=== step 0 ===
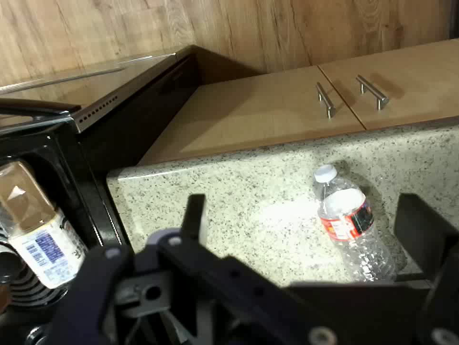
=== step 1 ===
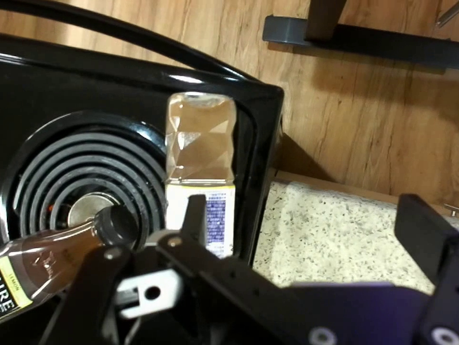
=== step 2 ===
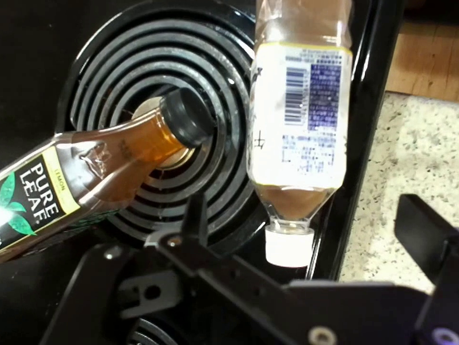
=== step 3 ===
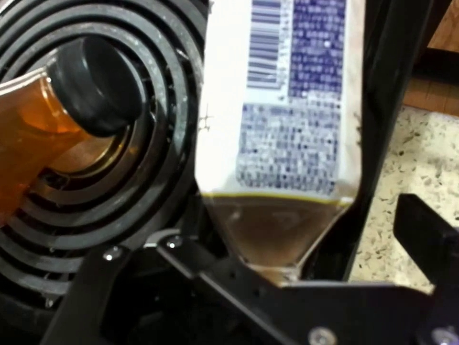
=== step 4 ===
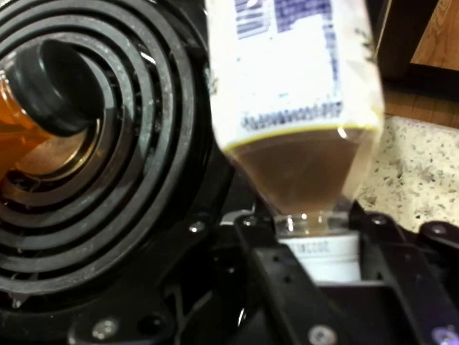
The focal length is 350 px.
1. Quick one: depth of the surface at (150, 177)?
Maybe 18.1 cm.
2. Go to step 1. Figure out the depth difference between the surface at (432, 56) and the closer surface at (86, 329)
Something like 100.8 cm.
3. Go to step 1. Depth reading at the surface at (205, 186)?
Its depth is about 29.7 cm.
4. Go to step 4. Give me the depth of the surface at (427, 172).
20.7 cm, roughly.
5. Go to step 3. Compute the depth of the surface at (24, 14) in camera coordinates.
22.8 cm or so.
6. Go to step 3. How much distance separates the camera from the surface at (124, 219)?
18.2 cm from the camera.
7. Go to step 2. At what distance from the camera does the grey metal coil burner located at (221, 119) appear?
It's 27.9 cm away.
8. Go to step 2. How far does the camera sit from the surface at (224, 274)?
Roughly 9.1 cm.
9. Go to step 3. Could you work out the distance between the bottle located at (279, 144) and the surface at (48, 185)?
That's roughly 14.6 cm.
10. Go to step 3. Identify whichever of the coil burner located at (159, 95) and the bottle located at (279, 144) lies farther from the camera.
The coil burner is the more distant one.
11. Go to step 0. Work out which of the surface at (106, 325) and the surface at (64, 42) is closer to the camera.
The closer one is the surface at (106, 325).
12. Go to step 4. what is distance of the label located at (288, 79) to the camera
I'd say 11.7 cm.
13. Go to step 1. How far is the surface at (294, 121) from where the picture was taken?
Around 123.7 cm.
